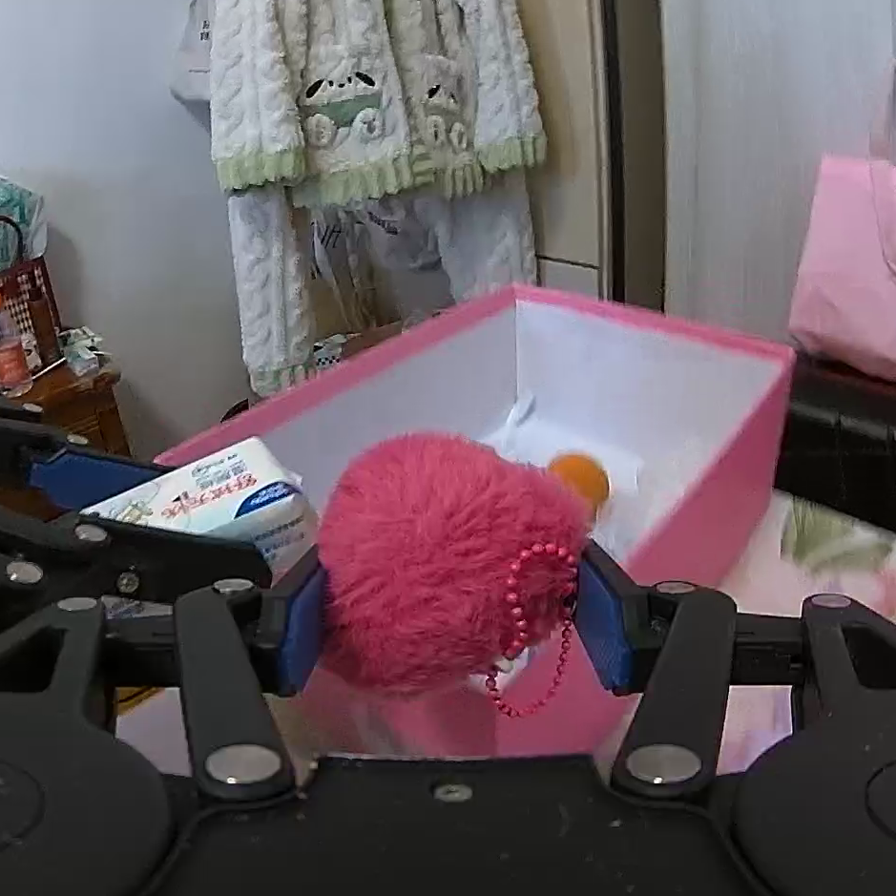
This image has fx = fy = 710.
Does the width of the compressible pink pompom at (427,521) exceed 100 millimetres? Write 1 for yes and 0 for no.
0
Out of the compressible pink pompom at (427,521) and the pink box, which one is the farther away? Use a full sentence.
Between the pink box and the compressible pink pompom at (427,521), the one that lies farther from the camera is the pink box.
